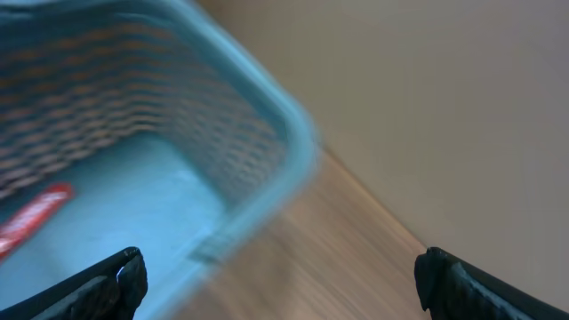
How far is the surface at (x=453, y=160) from me, looking through this camera? Measure in meters.
0.486
Tell me the distance between the camera and the surface at (x=16, y=190). Measure in meters.
0.385
What's the range from the camera to the surface at (x=75, y=169)? Measure in meters.
0.437
With the surface at (x=540, y=28) as zero, what's the depth of the surface at (x=109, y=174)? Measure in meters.
0.127
Depth reading at the surface at (x=549, y=231)? Measure in meters.
0.446
Camera distance of the surface at (x=548, y=228)? Measure in meters.
0.446
Find the real distance, not the image one, between the surface at (x=548, y=228) and the surface at (x=75, y=169). Measure in meters.
0.737
